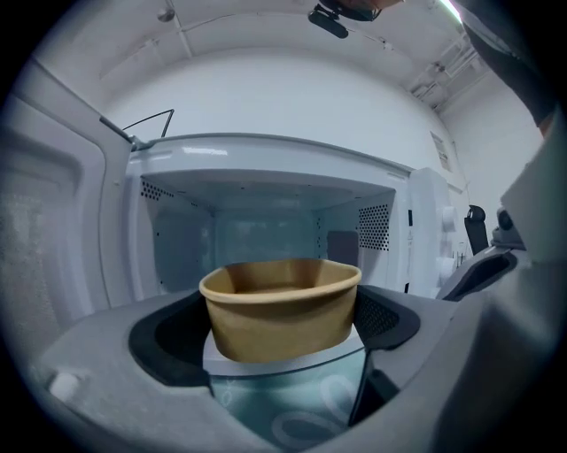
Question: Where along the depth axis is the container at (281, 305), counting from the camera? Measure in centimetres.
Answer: roughly 5.4 centimetres

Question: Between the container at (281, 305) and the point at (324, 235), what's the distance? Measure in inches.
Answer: roughly 12.5 inches

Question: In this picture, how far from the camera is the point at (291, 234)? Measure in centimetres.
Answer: roughly 40.1 centimetres

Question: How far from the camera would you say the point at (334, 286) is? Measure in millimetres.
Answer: roughly 57 millimetres

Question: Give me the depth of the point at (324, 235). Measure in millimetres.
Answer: roughly 350 millimetres

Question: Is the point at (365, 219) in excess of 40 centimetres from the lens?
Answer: no

